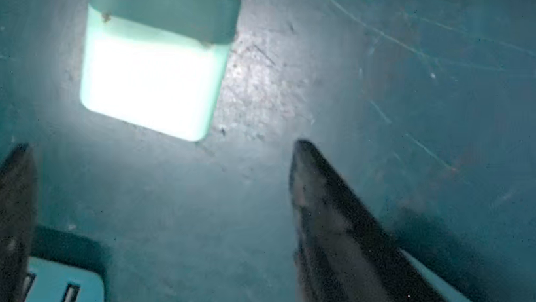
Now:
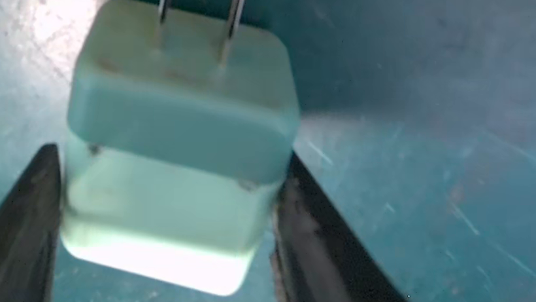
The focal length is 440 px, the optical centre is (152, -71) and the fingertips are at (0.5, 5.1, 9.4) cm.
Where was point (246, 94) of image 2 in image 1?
out of view
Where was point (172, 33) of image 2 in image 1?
out of view
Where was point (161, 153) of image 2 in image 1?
[150, 20]
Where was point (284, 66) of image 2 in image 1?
out of view
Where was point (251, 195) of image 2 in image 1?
[209, 53]
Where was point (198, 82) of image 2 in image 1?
out of view
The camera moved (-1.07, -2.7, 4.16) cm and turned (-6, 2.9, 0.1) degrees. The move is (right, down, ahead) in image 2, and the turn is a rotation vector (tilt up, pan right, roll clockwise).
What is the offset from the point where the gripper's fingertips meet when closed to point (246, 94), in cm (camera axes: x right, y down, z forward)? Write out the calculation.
Match in image 1: out of view, so can't triangulate
Depth by eye ≈ 7.8 cm
Right of the camera ≈ 1.7 cm
Down from the camera ≈ 2.7 cm
From the fingertips = (right, down, depth) − fingertips = (1.7, 2.7, 7.8) − (0.5, 5.1, 9.4) = (1.2, -2.4, -1.6) cm
Would the fingertips close on that exact spot? no
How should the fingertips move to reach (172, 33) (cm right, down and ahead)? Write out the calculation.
Match in image 1: out of view, so can't triangulate
Depth by eye ≈ 8.9 cm
Right of the camera ≈ 0.4 cm
Down from the camera ≈ 1.9 cm
From the fingertips = (right, down, depth) − fingertips = (0.4, 1.9, 8.9) − (0.5, 5.1, 9.4) = (-0.1, -3.2, -0.5) cm
Would the fingertips close on that exact spot? no
